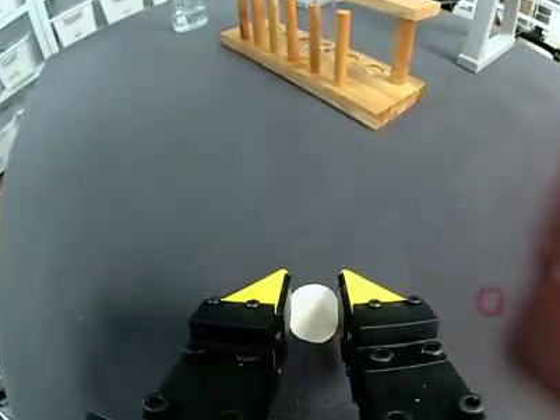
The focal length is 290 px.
[request] Work out how far point (x=166, y=90) is from the camera's viewpoint. Answer in cm. Leave out the unit.
[reply] 26.4
[request] Depth of point (x=486, y=13) from the viewer (cm)? Leave out the unit.
[reply] 18.8
[request] Let me know the depth of point (x=333, y=7). Answer in cm. Leave out the unit.
[reply] 37.5
[request] distance camera point (x=183, y=50)
Answer in cm. Leave out the unit.
[reply] 32.5
